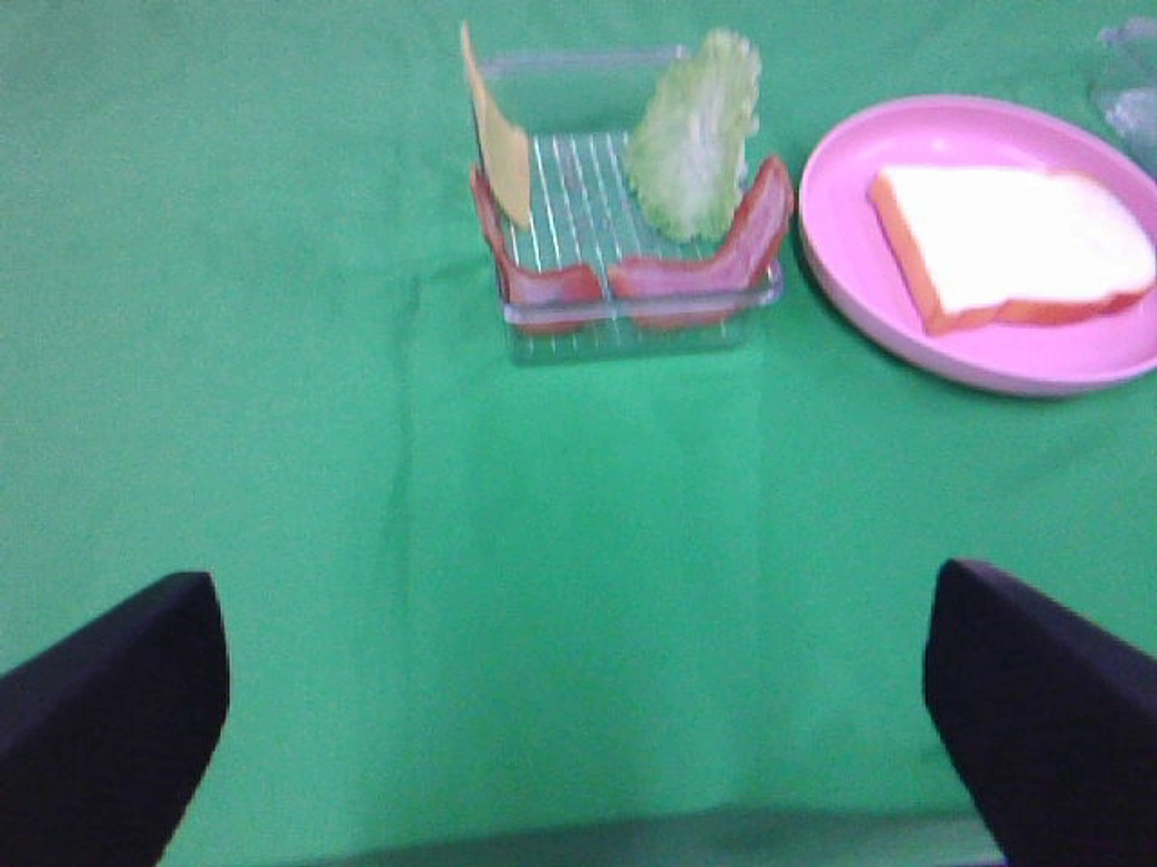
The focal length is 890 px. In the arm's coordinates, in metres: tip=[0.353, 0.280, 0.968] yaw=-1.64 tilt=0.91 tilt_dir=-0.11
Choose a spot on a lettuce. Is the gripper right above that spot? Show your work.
Lettuce: pixel (684, 152)
Going straight down, the gripper lands at: (519, 821)
Gap right in the picture ≈ 0.074 m
Gap up in the picture ≈ 0.317 m
Picture right, in the arm's axes = (cos(yaw), sin(yaw)) = (cos(-1.64), sin(-1.64)) = (-0.069, -0.998)
Picture up, in the arm's axes = (-sin(yaw), cos(yaw)) = (0.998, -0.069)
Move = gap right * picture right + gap up * picture up = 0.074 * (-0.069, -0.998) + 0.317 * (0.998, -0.069) = (0.311, -0.096) m
Target = tip + move = (0.353, 0.280) + (0.311, -0.096) = (0.664, 0.184) m
Length of the move = sqrt(0.311^2 + (-0.096)^2) = 0.325 m
Lined up (within 0.02 m)? 0.325 >= 0.02, so no
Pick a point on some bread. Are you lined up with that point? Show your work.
Bread: pixel (995, 242)
Going straight down, the gripper lands at: (519, 821)
Gap right in the picture ≈ 0.237 m
Gap up in the picture ≈ 0.274 m
Picture right, in the arm's axes = (cos(yaw), sin(yaw)) = (cos(-1.64), sin(-1.64)) = (-0.069, -0.998)
Picture up, in the arm's axes = (-sin(yaw), cos(yaw)) = (0.998, -0.069)
Move = gap right * picture right + gap up * picture up = 0.237 * (-0.069, -0.998) + 0.274 * (0.998, -0.069) = (0.257, -0.255) m
Target = tip + move = (0.353, 0.280) + (0.257, -0.255) = (0.610, 0.025) m
Length of the move = sqrt(0.257^2 + (-0.255)^2) = 0.362 m
Lined up (within 0.02 m)? 0.362 >= 0.02, so no
